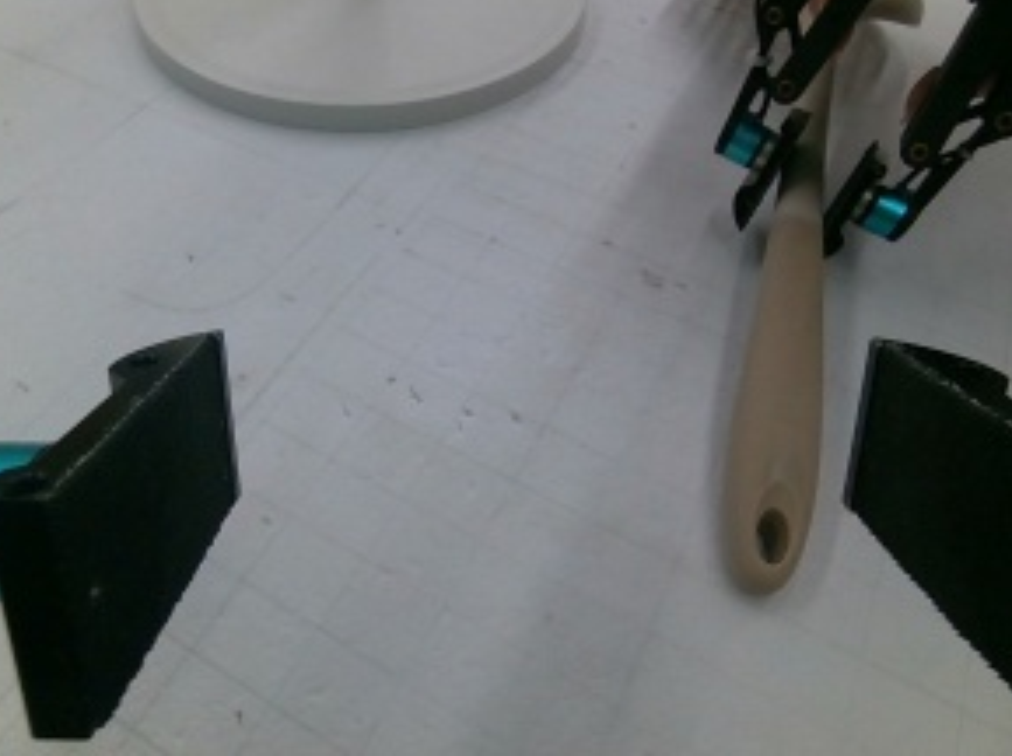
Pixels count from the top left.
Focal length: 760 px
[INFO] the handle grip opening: 0.021 m
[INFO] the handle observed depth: 0.214 m
